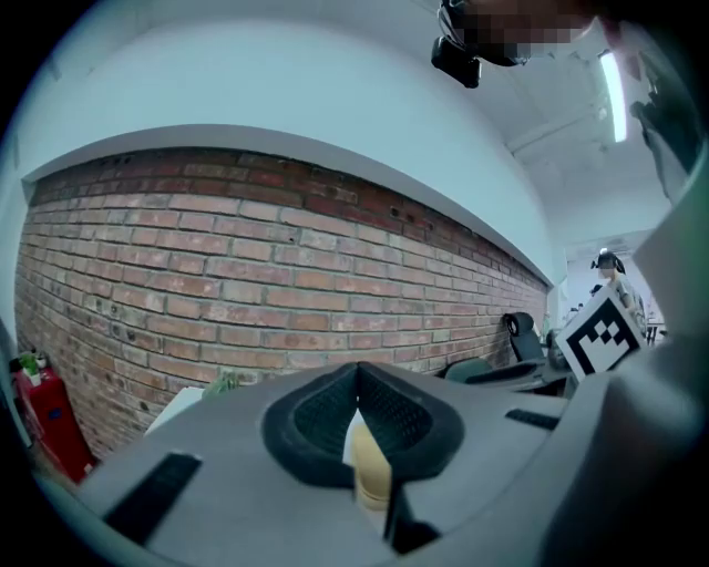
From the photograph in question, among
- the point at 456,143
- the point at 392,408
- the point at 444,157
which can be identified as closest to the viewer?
the point at 392,408

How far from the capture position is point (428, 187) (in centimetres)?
48.1

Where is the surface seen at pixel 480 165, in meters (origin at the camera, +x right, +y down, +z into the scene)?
(0.696, -0.649, 0.683)

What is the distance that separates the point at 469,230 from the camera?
0.768 metres

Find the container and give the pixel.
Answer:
(368, 466)

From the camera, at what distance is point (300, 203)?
1.493 ft

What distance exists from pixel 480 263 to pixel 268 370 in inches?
42.00

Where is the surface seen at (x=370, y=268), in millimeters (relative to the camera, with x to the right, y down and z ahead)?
(51, -44, 529)

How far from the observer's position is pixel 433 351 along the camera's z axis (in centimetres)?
61.8

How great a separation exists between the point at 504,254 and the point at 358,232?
3.758ft

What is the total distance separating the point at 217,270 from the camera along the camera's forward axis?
1.186 ft

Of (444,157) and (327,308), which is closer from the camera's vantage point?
(327,308)

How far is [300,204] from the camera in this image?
45.5cm

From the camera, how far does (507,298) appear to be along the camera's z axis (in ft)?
3.098

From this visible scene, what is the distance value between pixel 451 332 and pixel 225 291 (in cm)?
84.1

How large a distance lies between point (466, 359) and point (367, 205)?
31.71 inches

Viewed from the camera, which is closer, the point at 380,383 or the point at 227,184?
the point at 380,383

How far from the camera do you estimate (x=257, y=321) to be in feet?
1.292
